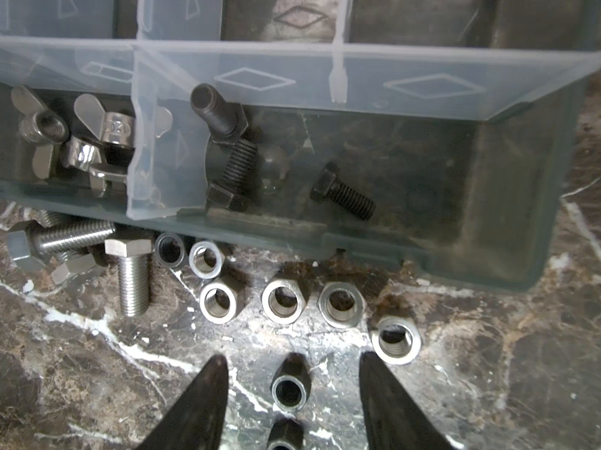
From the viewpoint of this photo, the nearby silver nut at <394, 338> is 0.141m away.
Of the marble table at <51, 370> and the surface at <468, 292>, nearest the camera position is the surface at <468, 292>.
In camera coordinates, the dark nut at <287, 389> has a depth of 0.149m.
